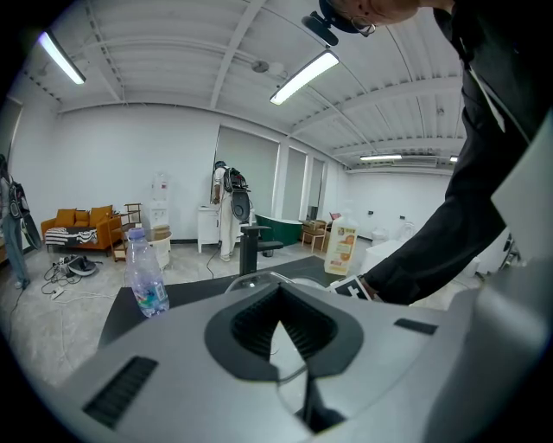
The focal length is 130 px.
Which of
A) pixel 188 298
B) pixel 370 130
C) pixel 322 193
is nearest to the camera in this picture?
pixel 188 298

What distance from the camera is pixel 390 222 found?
331.5 cm

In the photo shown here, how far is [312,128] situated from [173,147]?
2980 mm

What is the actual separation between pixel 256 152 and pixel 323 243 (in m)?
2.538

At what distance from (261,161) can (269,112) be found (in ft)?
3.597

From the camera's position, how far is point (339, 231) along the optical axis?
457mm

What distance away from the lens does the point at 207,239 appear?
205.8cm

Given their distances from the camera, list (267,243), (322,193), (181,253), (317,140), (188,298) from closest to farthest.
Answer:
1. (188,298)
2. (267,243)
3. (181,253)
4. (317,140)
5. (322,193)

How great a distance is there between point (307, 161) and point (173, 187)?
3334mm

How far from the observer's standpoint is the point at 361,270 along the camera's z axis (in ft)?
4.493

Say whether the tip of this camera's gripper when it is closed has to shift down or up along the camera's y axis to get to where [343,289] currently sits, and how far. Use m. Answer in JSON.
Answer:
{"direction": "down", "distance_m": 0.064}

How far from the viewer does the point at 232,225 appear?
1.909 meters

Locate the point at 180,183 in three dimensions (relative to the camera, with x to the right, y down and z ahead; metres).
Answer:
(-1.761, -0.665, 2.021)

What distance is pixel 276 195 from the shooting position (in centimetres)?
317.6

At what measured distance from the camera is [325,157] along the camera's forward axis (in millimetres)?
3782

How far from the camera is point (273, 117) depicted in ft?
7.972

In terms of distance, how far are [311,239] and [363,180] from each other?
10.100 ft

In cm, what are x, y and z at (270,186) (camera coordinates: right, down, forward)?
(-15.9, -82.8, 313.0)

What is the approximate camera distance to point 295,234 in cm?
298.3

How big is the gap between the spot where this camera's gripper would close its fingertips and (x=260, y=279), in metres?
0.326

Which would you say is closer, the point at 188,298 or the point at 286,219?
the point at 188,298

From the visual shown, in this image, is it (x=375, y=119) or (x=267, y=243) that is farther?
(x=375, y=119)

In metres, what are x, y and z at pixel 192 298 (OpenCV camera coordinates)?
(-0.221, 0.205, 0.277)

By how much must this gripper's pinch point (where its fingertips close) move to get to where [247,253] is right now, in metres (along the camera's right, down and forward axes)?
(-0.092, 0.043, 0.258)

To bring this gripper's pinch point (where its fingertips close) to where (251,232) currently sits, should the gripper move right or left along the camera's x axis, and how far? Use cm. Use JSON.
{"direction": "left", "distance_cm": 7.8}

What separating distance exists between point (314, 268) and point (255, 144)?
3.015m
